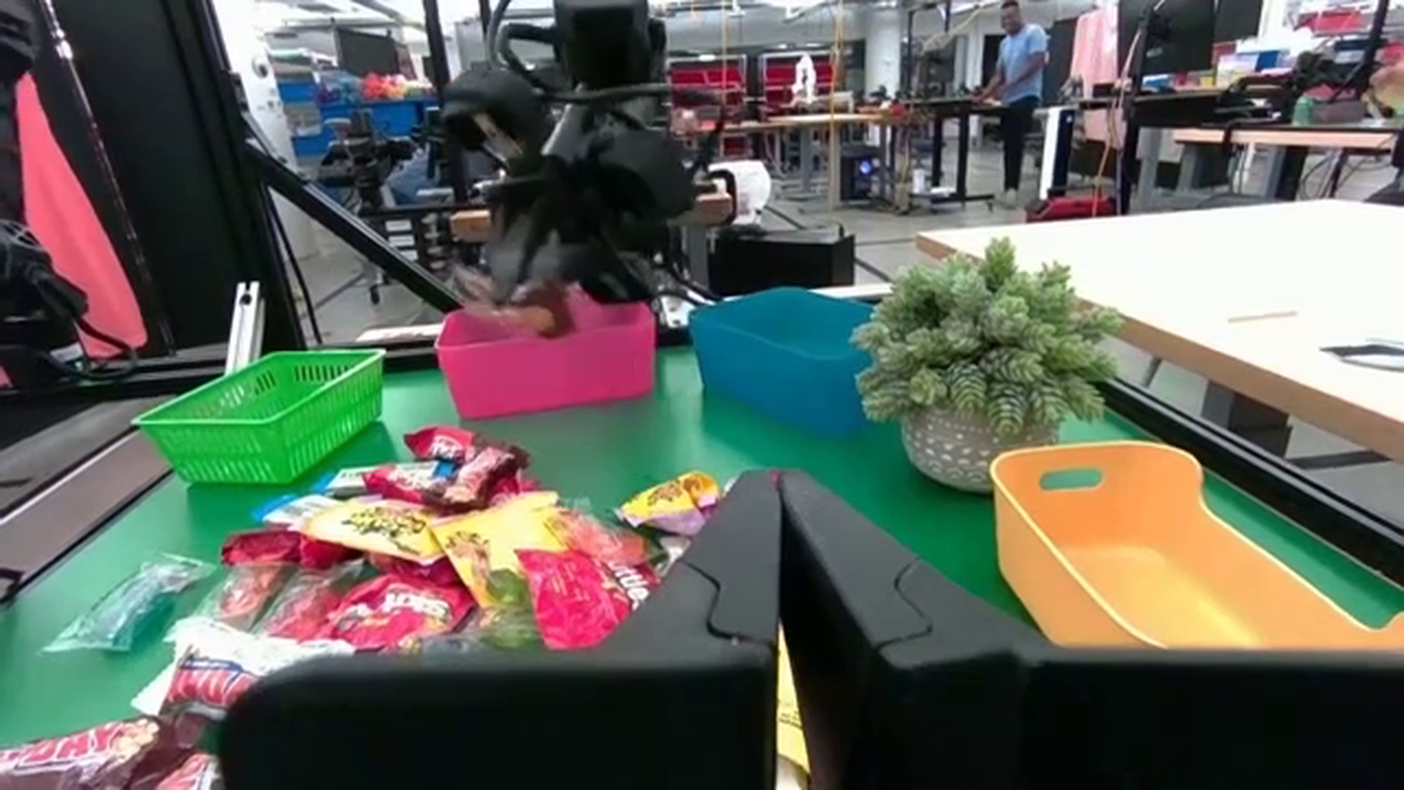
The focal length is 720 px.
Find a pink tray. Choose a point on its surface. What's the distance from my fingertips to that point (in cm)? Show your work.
Where the fingertips would meet: at (770, 516), depth: about 10.9 cm
Pink tray: at (549, 350), depth: about 61.5 cm
Forward = object depth - fingertip depth = 61.5 - 10.9 = 50.6 cm
Right of the fingertips: about -14.1 cm
Down from the fingertips: about -5.7 cm
Distance = sqrt(forward^2 + right^2 + down^2) = sqrt(50.6^2 + (-14.1)^2 + (-5.7)^2) = 52.8 cm
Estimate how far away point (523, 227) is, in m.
0.444
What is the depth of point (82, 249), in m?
3.202
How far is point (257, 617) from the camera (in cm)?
36.2
